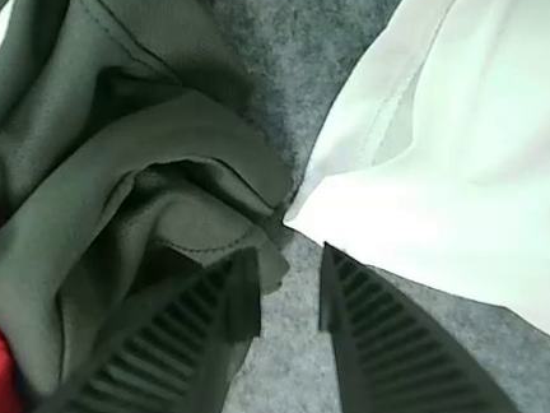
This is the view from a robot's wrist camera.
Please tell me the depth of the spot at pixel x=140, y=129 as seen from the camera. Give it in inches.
The camera is 5.0 inches from the spot at pixel x=140, y=129.

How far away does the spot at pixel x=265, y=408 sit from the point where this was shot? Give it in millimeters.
Estimated at 197 millimeters.

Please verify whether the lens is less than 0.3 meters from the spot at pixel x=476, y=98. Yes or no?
yes

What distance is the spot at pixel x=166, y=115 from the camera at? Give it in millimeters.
Roughly 132 millimeters.

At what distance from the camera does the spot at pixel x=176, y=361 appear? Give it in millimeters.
It's roughly 99 millimeters from the lens.

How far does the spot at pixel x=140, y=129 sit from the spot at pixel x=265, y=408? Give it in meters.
Roughly 0.111 meters.

